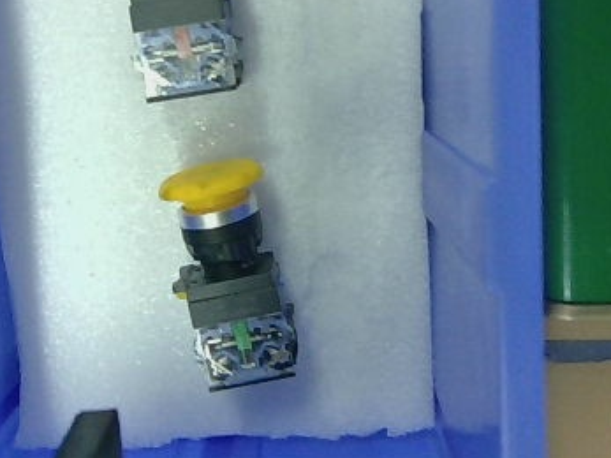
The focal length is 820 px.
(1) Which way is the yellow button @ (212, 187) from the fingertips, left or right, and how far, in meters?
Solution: left 0.05
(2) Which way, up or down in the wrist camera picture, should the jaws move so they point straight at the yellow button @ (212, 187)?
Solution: up
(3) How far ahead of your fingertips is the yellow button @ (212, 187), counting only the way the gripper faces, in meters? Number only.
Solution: 0.14
